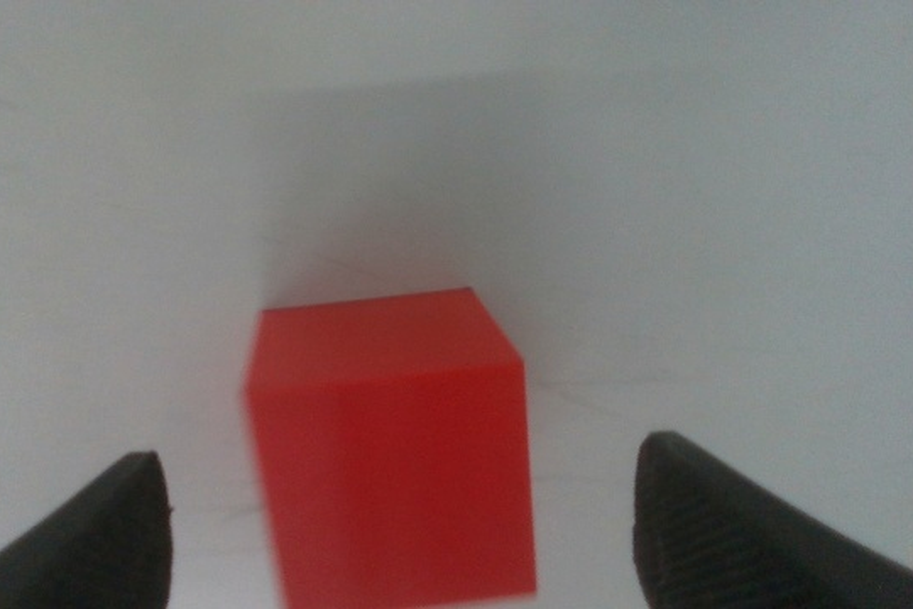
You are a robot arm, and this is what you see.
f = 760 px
Across and up/down, how far is the red cube from where the TCP is pointing? Roughly is fine. Don't use digits.
Answer: Zero centimetres left; one centimetre up
